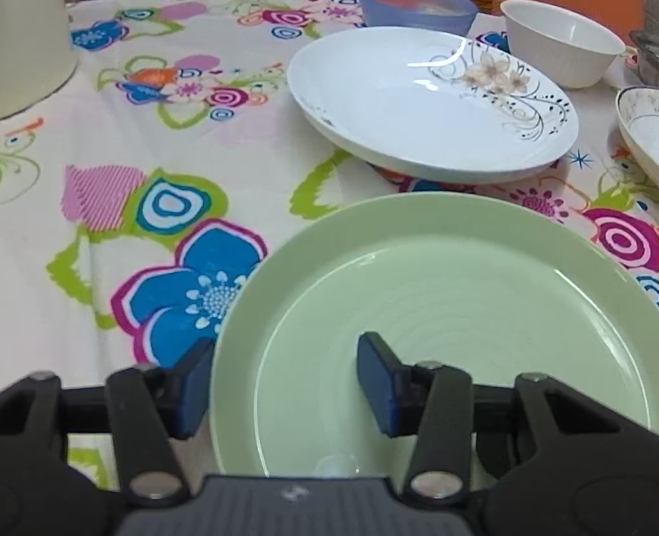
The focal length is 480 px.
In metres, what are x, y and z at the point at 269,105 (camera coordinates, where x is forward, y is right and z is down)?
(0.292, -0.038, -0.104)

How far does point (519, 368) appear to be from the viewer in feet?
0.523

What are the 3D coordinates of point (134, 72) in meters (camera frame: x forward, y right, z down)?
(0.324, -0.150, -0.149)

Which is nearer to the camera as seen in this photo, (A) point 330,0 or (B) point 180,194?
(B) point 180,194

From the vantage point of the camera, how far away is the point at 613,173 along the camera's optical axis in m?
0.268

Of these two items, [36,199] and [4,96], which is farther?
[4,96]

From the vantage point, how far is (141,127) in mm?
268

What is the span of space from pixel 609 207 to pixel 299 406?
0.699 ft

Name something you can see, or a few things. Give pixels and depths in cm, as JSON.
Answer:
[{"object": "white flower-patterned plate", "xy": [426, 104], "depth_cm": 30.2}, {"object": "pale green plate", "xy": [465, 316], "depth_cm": 17.2}]

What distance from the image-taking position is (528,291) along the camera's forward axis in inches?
7.04

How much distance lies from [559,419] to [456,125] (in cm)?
23.4

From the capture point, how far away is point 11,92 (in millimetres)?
269

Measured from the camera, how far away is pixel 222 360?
140mm

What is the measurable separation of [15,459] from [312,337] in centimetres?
11.3

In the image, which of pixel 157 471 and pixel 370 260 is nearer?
pixel 157 471

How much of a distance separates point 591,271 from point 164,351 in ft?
0.562

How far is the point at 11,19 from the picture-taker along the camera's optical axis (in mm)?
237

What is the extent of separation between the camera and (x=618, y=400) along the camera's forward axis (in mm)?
150
